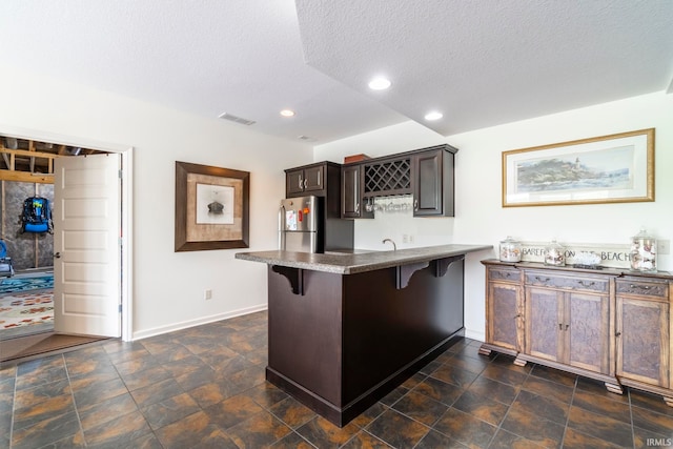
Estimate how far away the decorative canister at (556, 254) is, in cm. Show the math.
Opposite edges: (555, 239), (555, 266)
Actual span ~ 24.5 cm
Span in the image = 266 - 239 = 27 px
Focal length ~ 300 px
Distance = focal length * actual span / span in the image = 300 * 24.5 / 27 = 272.2 cm
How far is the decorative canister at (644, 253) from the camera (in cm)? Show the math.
Opposite edges: (643, 229), (642, 271)
Actual span ~ 34.3 cm
Span in the image = sqrt((643 - 642)**2 + (271 - 229)**2) = 42 px
Distance = focal length * actual span / span in the image = 300 * 34.3 / 42 = 245.0 cm
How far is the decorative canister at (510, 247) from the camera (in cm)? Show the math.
Opposite edges: (510, 236), (510, 262)
Actual span ~ 26.2 cm
Span in the image = 262 - 236 = 26 px
Distance = focal length * actual span / span in the image = 300 * 26.2 / 26 = 302.3 cm
